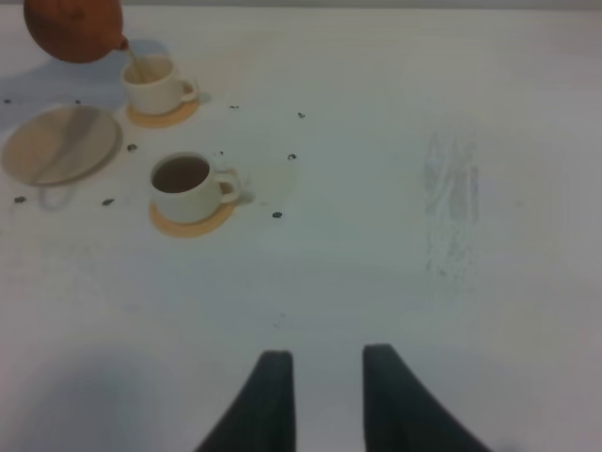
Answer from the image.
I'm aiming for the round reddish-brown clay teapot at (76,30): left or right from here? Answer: For the round reddish-brown clay teapot at (76,30), it's left.
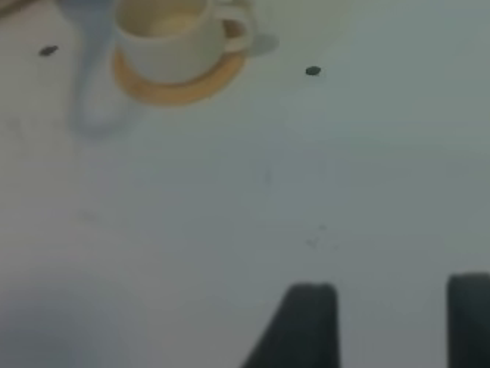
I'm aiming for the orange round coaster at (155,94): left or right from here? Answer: For the orange round coaster at (155,94), it's left.
